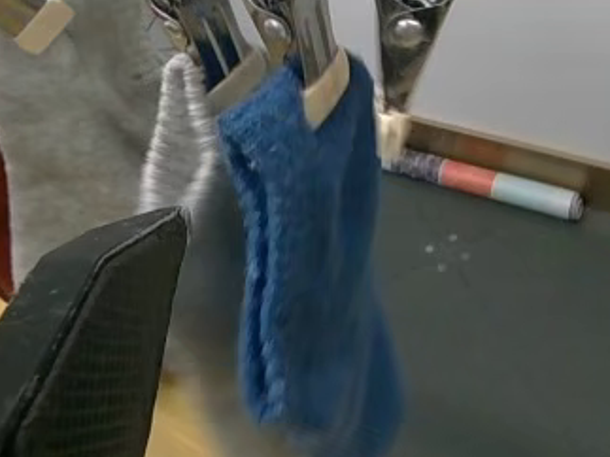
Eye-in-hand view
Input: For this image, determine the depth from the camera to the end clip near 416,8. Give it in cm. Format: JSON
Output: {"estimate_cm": 20.6}
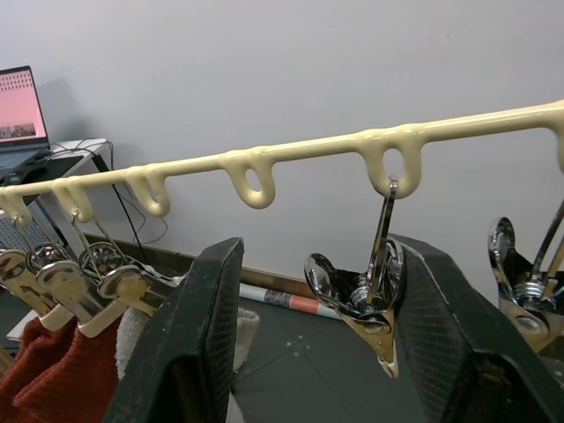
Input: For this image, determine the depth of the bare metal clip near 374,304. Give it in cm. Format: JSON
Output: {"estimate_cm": 10.4}
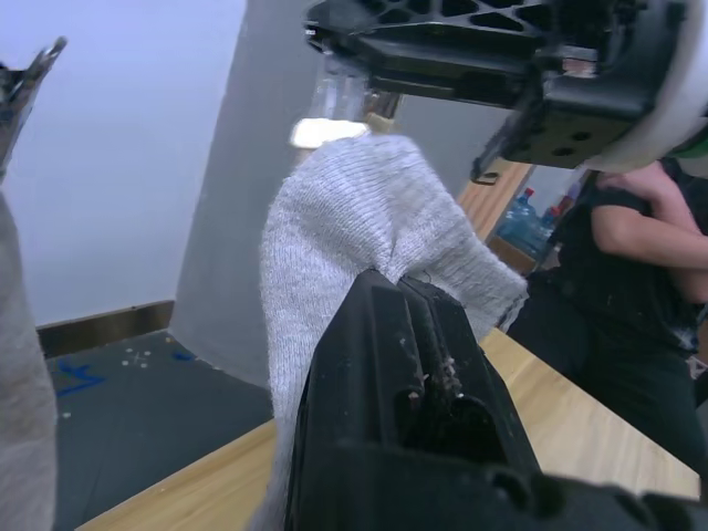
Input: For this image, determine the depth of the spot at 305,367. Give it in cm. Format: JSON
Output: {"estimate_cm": 8.5}
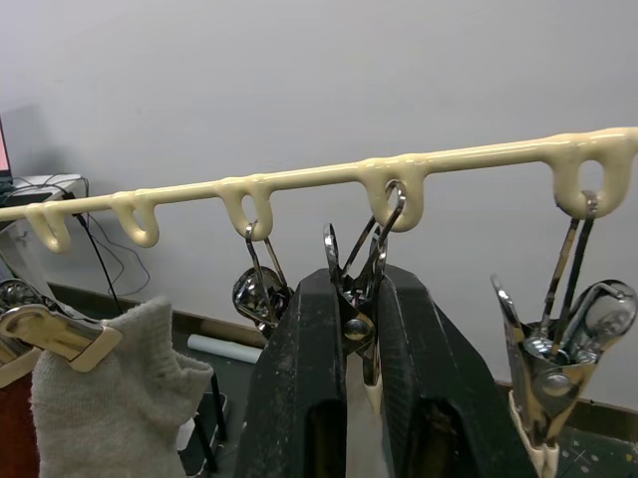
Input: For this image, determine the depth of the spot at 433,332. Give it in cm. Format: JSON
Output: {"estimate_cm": 7.1}
